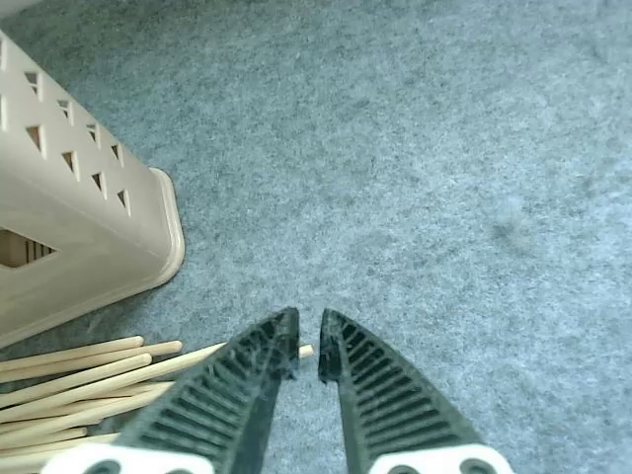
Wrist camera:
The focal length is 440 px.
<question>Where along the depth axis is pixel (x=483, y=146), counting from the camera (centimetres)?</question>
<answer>about 22.0 centimetres</answer>
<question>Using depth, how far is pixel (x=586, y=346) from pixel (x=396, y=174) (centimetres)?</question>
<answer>about 11.2 centimetres</answer>
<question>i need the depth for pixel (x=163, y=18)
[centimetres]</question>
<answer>about 31.0 centimetres</answer>
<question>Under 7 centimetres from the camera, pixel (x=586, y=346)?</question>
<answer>no</answer>
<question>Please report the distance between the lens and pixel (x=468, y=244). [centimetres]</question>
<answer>about 20.3 centimetres</answer>
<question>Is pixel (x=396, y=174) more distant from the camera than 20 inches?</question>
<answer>no</answer>
